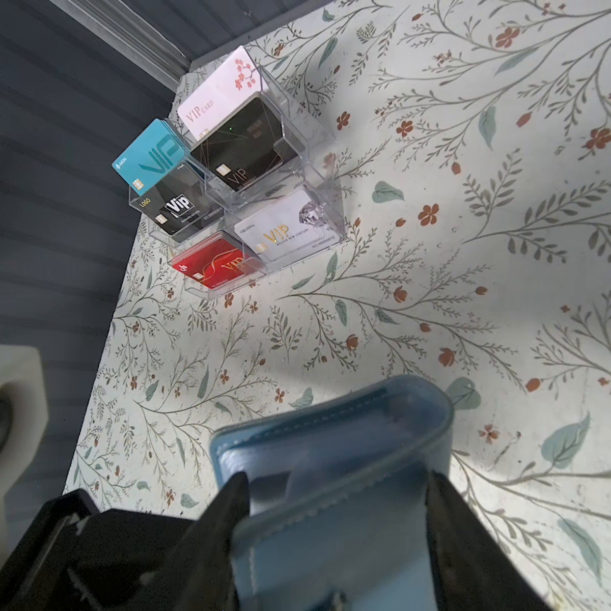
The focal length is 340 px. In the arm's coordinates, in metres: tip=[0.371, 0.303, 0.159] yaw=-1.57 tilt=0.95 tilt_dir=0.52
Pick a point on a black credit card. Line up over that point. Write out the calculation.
Black credit card: pixel (239, 154)
Spot straight below the gripper: (338, 493)
Gap right in the picture ≈ -0.145 m
Gap up in the picture ≈ 0.220 m
Picture right, in the arm's axes = (cos(yaw), sin(yaw)) = (cos(-1.57), sin(-1.57)) = (0.001, -1.000)
Picture up, in the arm's axes = (-sin(yaw), cos(yaw)) = (1.000, 0.001)
Move = gap right × picture right + gap up × picture up = -0.145 × (0.001, -1.000) + 0.220 × (1.000, 0.001) = (0.220, 0.145) m
Target = tip + move = (0.371, 0.303) + (0.220, 0.145) = (0.591, 0.448) m
Length of the move = √(0.220² + 0.145²) = 0.263 m
Lined up before moving (within 0.02 m)? 0.263 ≥ 0.02, so no
